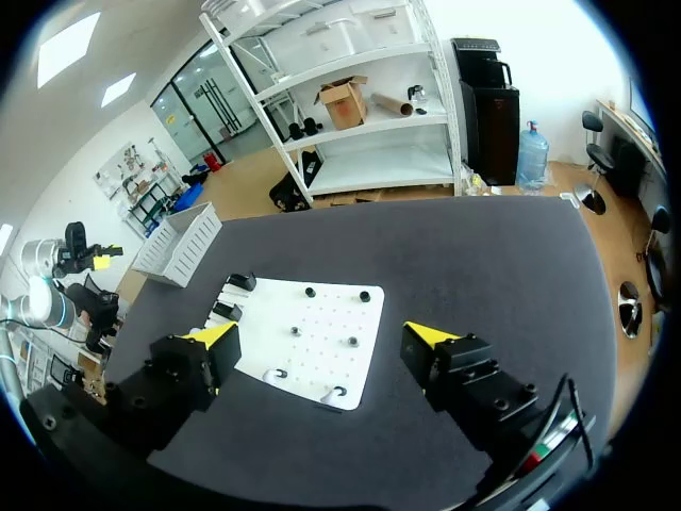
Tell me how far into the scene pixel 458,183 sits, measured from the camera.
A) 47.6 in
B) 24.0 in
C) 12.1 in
A
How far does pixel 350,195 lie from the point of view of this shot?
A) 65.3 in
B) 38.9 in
A
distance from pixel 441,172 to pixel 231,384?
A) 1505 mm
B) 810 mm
A
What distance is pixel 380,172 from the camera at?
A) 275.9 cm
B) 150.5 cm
B
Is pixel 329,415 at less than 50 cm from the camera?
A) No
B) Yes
B
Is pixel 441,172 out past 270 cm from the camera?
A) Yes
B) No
B
